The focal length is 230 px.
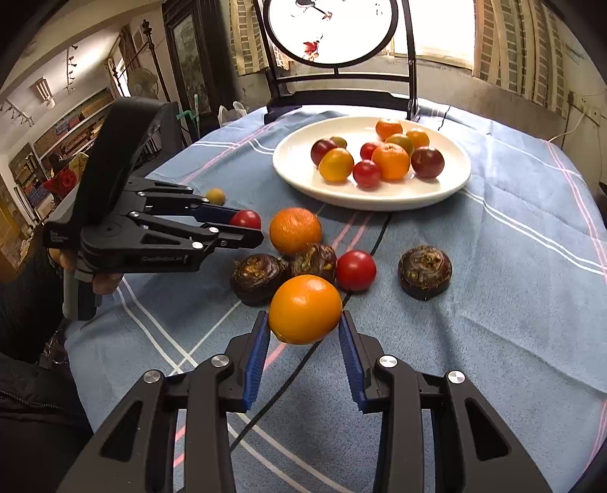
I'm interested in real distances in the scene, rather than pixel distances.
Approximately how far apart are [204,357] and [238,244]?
92 millimetres

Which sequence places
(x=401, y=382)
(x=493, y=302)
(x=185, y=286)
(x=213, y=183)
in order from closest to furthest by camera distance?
(x=401, y=382) < (x=493, y=302) < (x=185, y=286) < (x=213, y=183)

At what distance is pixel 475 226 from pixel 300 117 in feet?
1.485

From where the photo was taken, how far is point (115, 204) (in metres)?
0.120

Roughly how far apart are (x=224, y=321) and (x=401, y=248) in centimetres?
15.9

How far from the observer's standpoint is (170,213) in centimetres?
18.3

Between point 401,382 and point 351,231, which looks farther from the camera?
point 351,231

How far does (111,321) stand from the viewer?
0.581ft

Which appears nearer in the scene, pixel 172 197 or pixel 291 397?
pixel 291 397

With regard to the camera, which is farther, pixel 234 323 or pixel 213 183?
pixel 213 183

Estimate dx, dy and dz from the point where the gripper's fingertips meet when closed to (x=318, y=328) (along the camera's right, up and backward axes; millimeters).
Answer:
(5, 3, 22)

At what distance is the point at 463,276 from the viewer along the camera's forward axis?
0.159 meters

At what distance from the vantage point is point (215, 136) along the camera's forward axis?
19.14 inches

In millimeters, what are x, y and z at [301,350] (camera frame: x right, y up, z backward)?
(-2, -62, -149)

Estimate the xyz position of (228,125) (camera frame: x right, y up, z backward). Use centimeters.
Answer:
(-20.1, 35.0, -52.1)

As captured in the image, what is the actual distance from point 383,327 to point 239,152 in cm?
36.0

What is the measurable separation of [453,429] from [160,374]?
0.308ft

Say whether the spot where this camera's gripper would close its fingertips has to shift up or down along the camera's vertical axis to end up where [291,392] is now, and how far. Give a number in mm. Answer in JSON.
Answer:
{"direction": "down", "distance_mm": 48}

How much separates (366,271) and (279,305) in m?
0.075

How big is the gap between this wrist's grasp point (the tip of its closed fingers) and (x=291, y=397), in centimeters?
5.1

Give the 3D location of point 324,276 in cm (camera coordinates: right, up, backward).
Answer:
(1.3, -1.2, -15.6)

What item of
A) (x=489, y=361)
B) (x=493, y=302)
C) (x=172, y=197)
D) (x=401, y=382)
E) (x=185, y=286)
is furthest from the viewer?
(x=185, y=286)

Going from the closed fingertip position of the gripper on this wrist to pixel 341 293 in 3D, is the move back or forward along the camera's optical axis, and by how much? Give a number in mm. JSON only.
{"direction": "forward", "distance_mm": 46}

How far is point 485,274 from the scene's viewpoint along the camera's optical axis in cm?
15.6

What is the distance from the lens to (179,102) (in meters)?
1.476

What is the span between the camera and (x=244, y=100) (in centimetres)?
140.0

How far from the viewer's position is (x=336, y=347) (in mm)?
147
